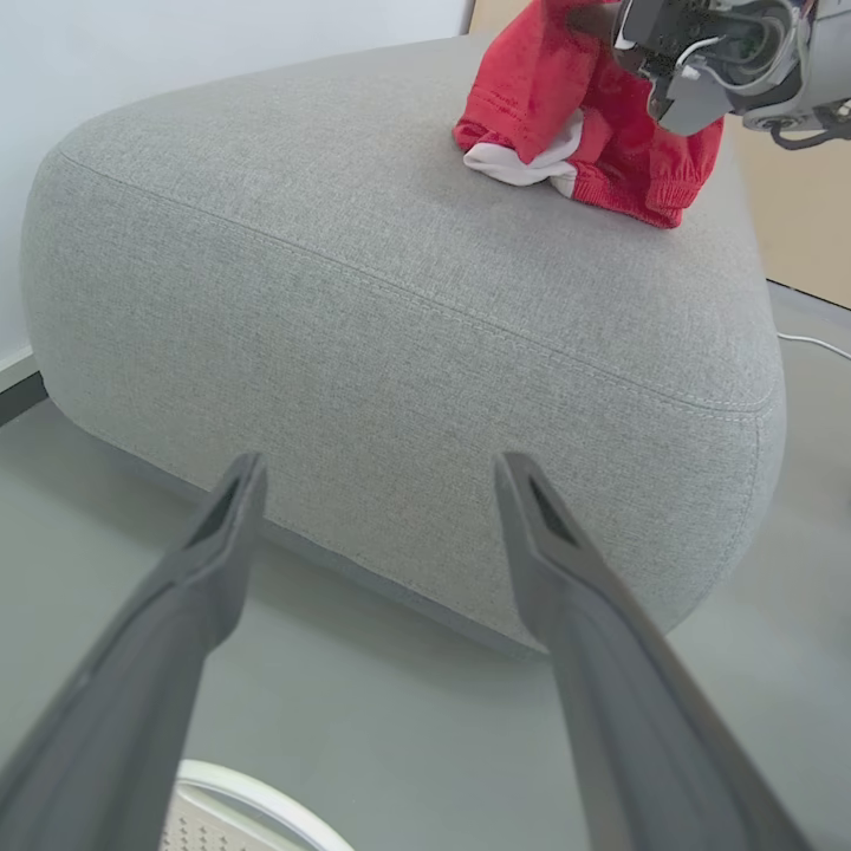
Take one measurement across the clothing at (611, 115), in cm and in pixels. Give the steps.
Real span ≈ 16.4 cm
Edges: (481, 62), (715, 158)
Apparent span = √((715 - 481)² + (158 - 62)²) = 253 px
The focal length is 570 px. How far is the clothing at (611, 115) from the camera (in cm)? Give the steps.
Distance from the camera = focal length · real span / apparent span = 570 · 16.4 / 253 = 36.9 cm
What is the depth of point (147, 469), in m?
0.49
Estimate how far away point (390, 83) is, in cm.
51.9
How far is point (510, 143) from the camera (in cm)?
36.1
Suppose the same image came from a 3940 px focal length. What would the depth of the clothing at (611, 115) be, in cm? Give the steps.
Distance from the camera = focal length · real span / apparent span = 3940 · 16.4 / 253 = 255.4 cm
